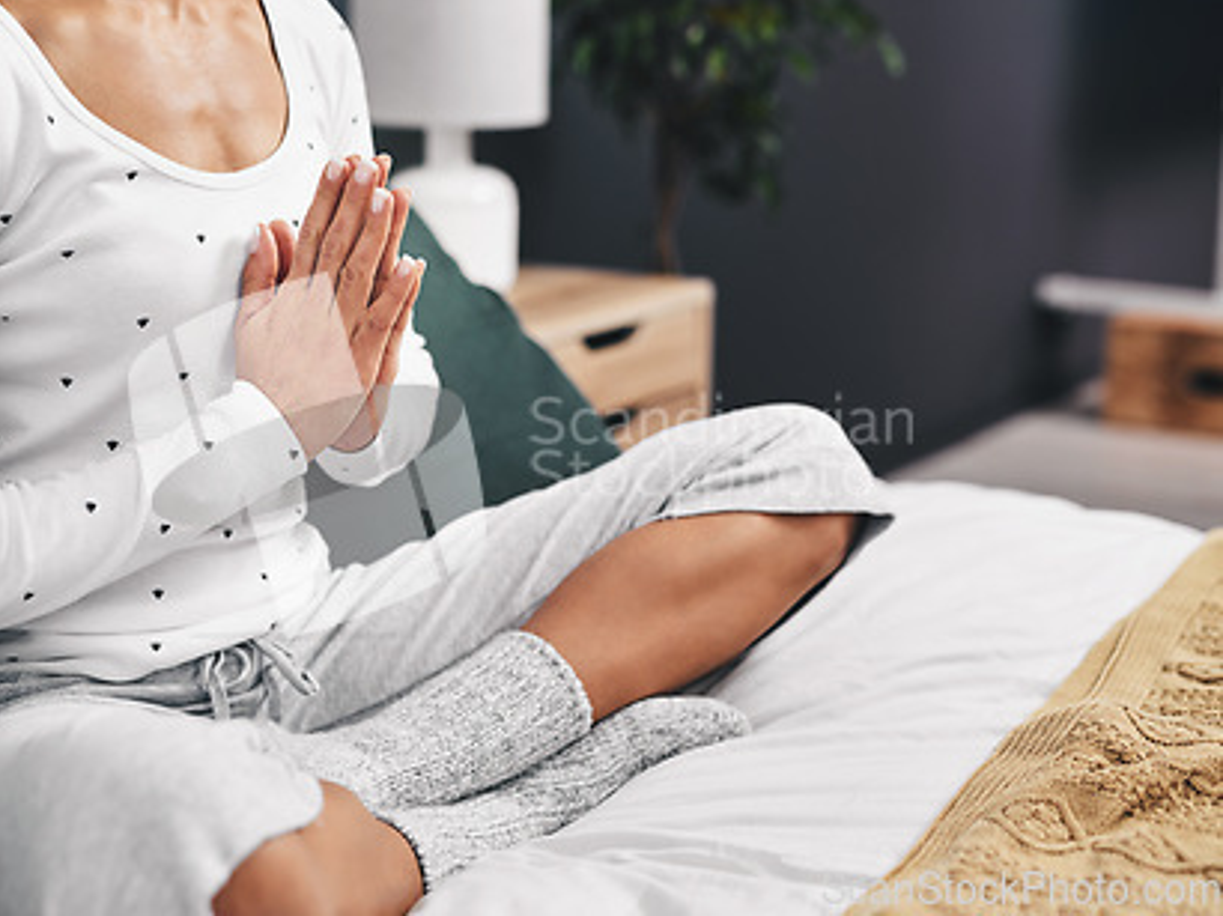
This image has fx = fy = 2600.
how about the white long-sleeve top, is it farther than 0.7 m from the camera
True or false?
=> True
Camera-wise, the grey knitted sock seen at (562, 783) or the green cushion seen at (502, 380), which is closer? Use a full sentence.
=> Checking the grey knitted sock seen at (562, 783) against the green cushion seen at (502, 380), the one with less depth is the grey knitted sock.
Looking at this photo, would you say the point at (147, 192) is nearer to the camera than the table lamp? True or false?
=> True
